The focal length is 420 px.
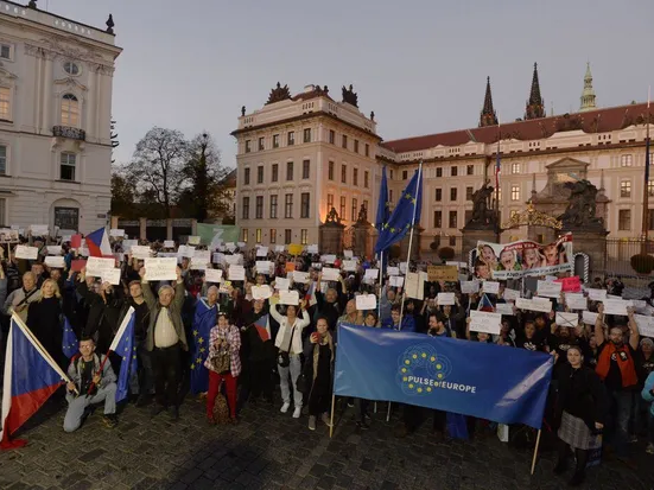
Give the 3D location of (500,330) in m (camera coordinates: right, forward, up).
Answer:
(2.79, 6.78, -1.38)

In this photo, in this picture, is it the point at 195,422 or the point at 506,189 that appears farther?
the point at 506,189

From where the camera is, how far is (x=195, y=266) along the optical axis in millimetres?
12120

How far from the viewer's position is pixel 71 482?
490cm

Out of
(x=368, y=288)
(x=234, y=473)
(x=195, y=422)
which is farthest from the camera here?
(x=368, y=288)

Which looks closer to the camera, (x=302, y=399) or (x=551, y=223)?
(x=302, y=399)

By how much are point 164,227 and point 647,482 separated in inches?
1475

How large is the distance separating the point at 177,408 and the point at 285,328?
2120 mm

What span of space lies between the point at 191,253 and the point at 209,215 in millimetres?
35547

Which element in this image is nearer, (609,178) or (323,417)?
(323,417)

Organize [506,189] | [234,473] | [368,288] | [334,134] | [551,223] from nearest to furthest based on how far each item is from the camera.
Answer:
[234,473] < [368,288] < [551,223] < [334,134] < [506,189]

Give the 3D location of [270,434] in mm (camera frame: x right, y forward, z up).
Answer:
(-843, 6233, -2804)

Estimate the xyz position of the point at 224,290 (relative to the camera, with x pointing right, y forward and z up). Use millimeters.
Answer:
(-2320, 9587, -1022)

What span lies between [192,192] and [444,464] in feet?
150

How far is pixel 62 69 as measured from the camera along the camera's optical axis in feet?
104

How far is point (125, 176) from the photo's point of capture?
152 ft

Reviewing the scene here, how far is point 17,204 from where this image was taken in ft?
99.1

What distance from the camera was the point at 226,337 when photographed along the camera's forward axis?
661cm

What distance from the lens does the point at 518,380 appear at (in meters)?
5.59

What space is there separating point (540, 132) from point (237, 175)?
37.8 meters

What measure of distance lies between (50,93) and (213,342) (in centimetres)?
3343

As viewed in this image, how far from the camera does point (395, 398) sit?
6.00 m

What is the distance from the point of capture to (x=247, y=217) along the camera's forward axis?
48.2 m
